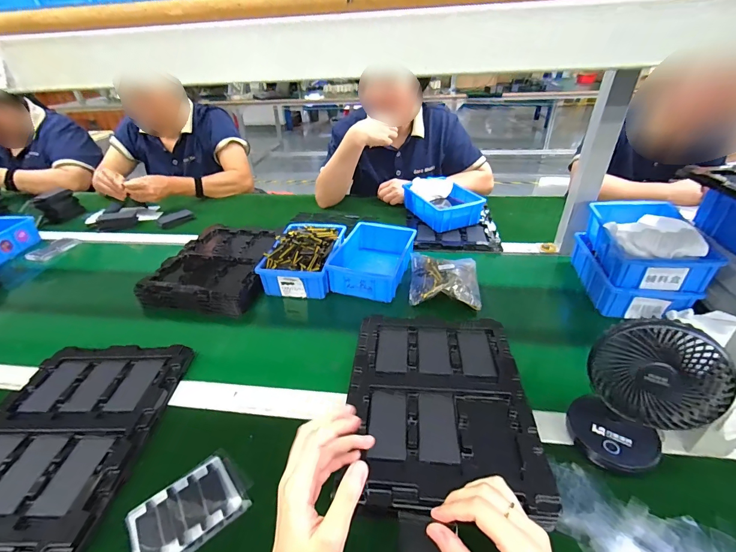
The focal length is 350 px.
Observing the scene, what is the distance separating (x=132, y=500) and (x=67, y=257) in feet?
3.982

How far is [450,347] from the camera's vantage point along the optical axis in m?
0.512

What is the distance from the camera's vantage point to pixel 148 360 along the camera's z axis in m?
0.531

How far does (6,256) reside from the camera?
32.73 inches

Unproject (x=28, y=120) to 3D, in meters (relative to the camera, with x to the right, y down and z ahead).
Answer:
(-1.197, -0.549, 1.229)

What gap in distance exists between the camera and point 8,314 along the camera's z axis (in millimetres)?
751

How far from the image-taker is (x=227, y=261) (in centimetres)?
74.4

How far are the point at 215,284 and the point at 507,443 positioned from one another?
0.567 meters

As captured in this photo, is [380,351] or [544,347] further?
[544,347]

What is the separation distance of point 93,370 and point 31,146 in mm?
1185

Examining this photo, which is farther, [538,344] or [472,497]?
[538,344]

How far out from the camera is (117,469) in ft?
1.307

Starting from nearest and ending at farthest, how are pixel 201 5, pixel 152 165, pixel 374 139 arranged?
pixel 201 5
pixel 374 139
pixel 152 165

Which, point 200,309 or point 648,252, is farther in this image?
point 200,309

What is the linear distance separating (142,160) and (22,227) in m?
0.455

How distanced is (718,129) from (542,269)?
619 mm

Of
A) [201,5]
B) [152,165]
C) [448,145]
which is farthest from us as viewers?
[152,165]

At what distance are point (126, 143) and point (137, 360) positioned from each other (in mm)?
1002

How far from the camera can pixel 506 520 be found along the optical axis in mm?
261

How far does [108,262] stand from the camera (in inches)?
52.76

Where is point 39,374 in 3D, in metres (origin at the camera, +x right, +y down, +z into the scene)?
(-0.484, 0.145, 0.514)

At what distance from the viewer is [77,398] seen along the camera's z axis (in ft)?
1.569

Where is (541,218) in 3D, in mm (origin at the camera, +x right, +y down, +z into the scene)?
(465, -154, 938)
